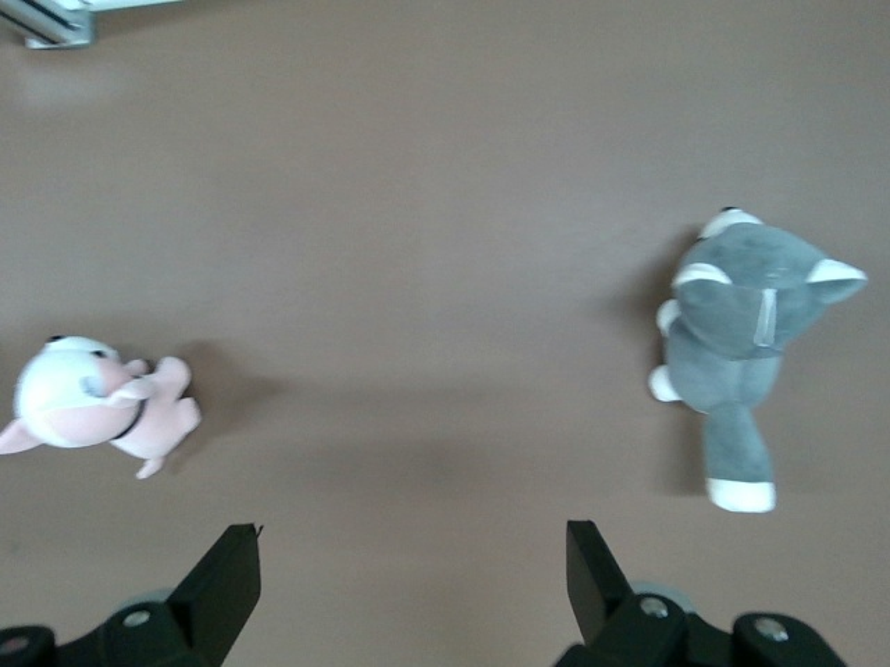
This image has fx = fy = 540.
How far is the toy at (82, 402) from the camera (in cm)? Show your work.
True size ≈ 18.9 cm
Edges: (17, 391), (198, 423)
Apparent size = √((198 - 17)² + (423 - 391)²) = 184 px
Distance from the camera = focal length · true size / apparent size = 540 · 18.9 / 184 = 55.5 cm
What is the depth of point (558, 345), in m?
0.601
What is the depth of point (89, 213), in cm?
67.7
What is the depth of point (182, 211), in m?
0.657
